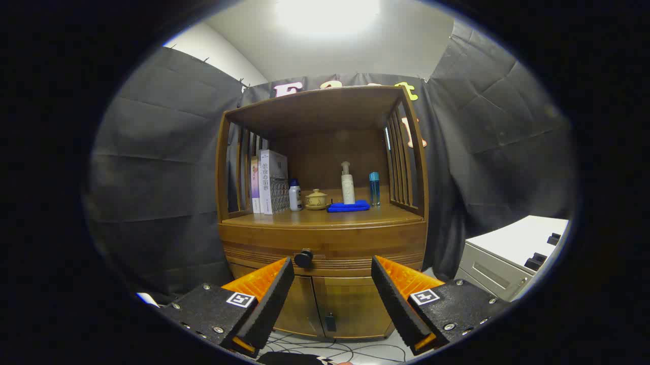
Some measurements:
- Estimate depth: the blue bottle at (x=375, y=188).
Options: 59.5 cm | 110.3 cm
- 59.5 cm
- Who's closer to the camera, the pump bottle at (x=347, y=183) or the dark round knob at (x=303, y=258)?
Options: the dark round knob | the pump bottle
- the dark round knob
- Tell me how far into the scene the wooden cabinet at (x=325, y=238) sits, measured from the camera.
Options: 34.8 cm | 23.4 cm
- 34.8 cm
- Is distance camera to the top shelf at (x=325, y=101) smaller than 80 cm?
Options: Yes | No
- Yes
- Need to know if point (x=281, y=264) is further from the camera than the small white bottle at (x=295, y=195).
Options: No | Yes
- No
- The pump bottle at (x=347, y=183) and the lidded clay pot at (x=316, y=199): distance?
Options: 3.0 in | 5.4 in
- 5.4 in
